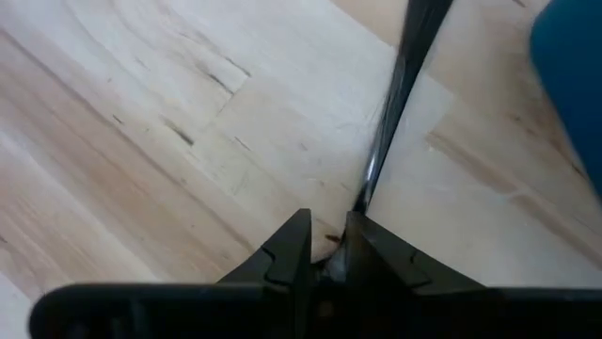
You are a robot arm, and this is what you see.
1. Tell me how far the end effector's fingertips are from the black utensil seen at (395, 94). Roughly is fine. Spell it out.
two inches
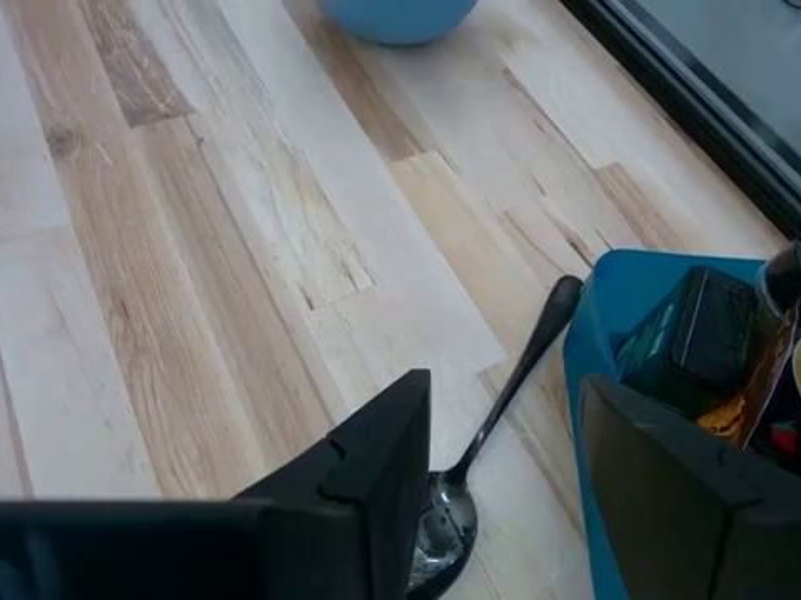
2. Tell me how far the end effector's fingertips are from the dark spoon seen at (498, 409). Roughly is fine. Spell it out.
seven inches
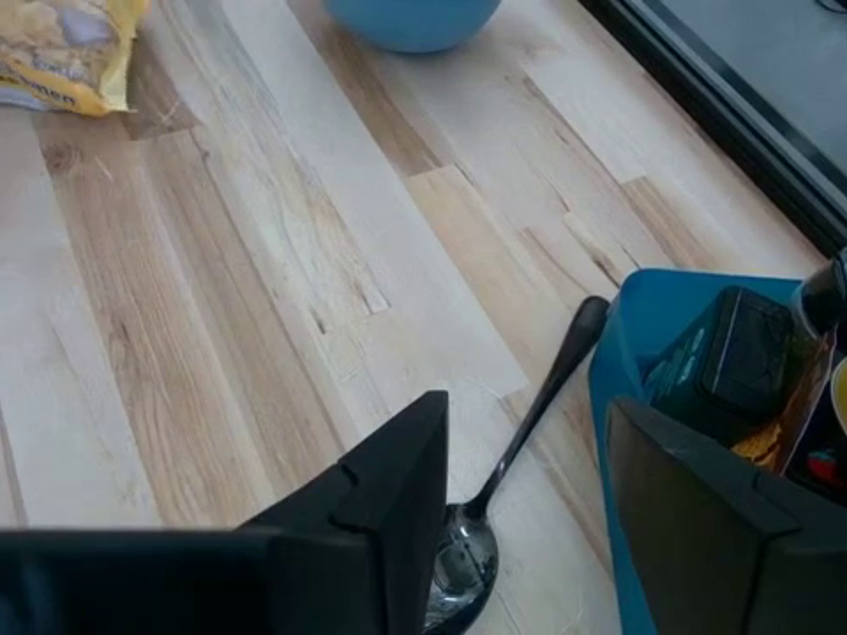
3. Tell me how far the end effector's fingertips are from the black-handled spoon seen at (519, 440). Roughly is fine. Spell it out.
seven inches
